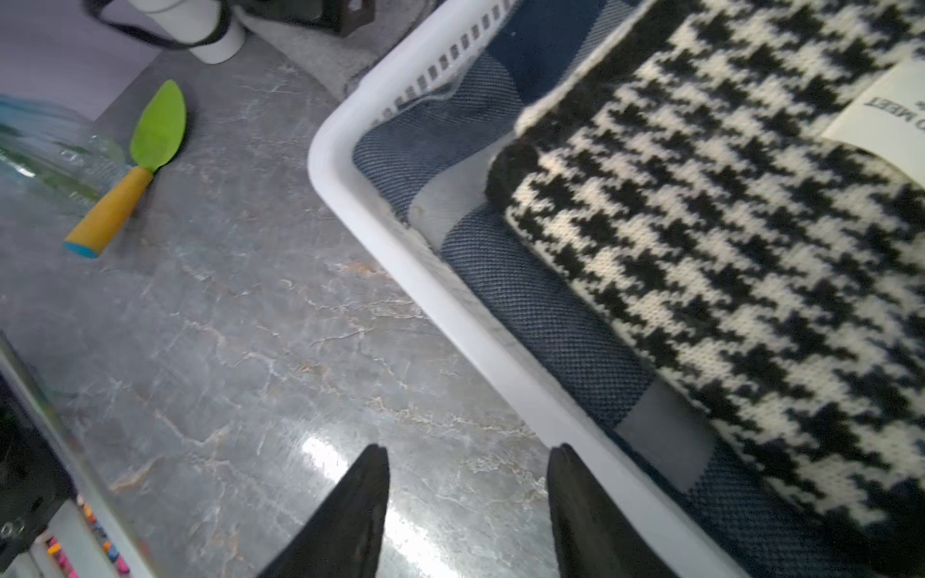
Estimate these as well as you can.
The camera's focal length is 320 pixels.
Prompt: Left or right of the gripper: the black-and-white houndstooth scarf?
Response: right

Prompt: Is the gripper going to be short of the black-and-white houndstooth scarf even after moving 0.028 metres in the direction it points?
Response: yes

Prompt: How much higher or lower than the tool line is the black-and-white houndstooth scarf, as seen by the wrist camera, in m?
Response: 0.046 up

